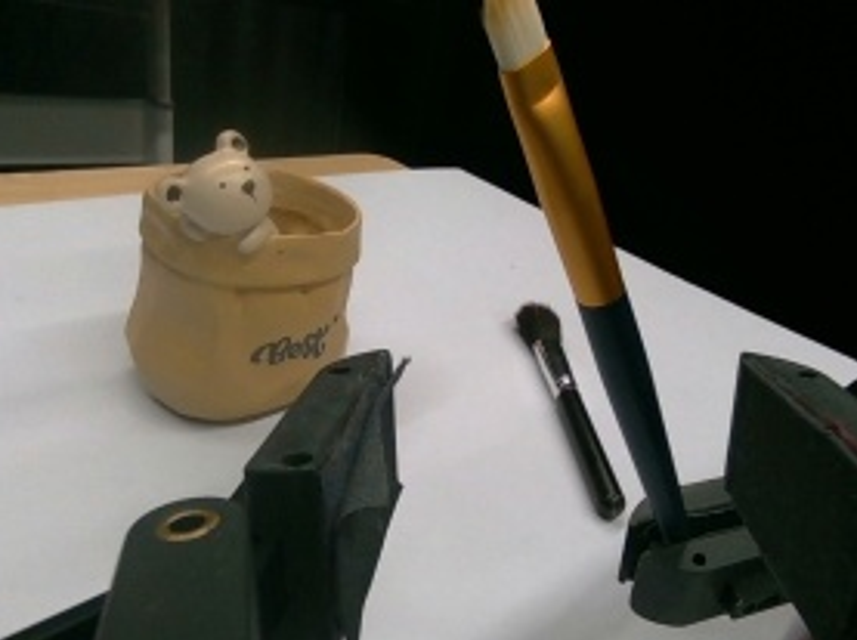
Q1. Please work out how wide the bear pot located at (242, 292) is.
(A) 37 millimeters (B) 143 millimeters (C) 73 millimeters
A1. C

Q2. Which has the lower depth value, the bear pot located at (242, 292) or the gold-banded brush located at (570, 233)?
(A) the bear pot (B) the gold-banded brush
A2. B

